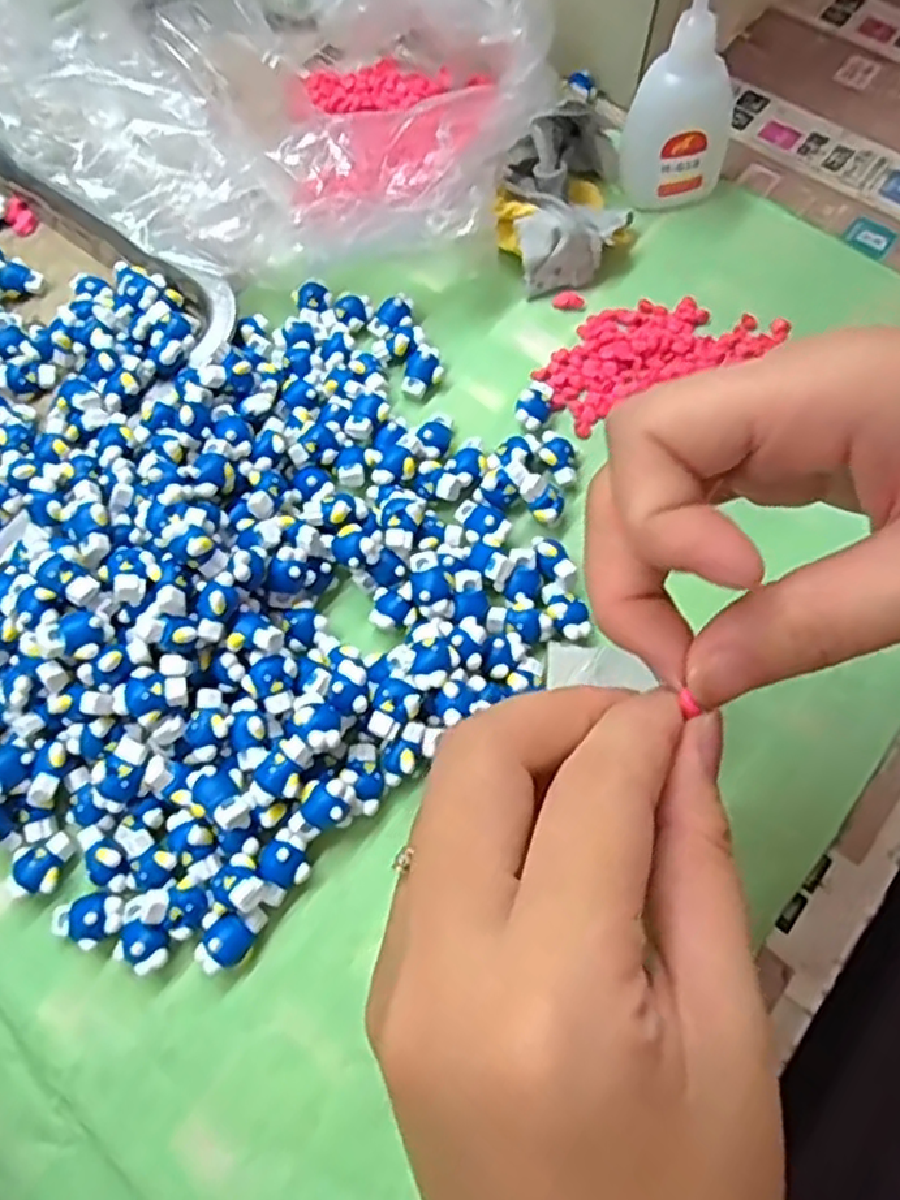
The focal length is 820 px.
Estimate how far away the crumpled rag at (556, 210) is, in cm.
35.3
